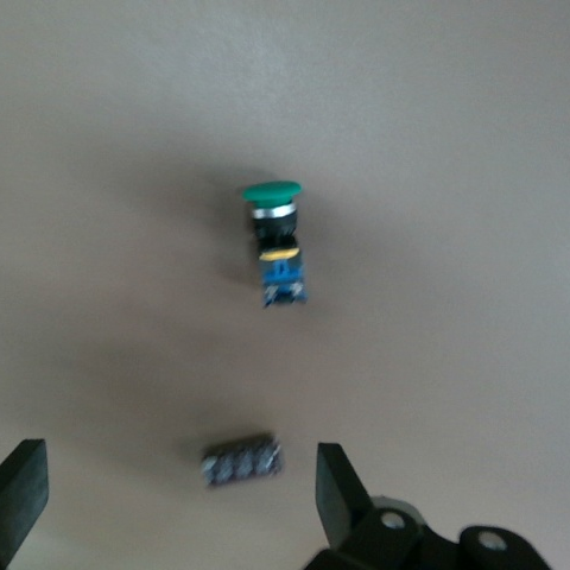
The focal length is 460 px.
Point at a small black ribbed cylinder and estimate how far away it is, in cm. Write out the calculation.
Position in the image: (241, 462)
Endpoints: (202, 468), (280, 451)
Size in the image = √((280 - 202)² + (468 - 451)²) = 80 px
True size ≈ 6.5 cm
Distance = focal length · true size / size in the image = 460 · 6.5 / 80 = 37.4 cm
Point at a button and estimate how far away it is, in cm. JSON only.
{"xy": [273, 245], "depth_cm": 30.1}
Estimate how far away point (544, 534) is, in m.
0.403
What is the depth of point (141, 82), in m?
0.300
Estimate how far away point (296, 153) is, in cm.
31.0
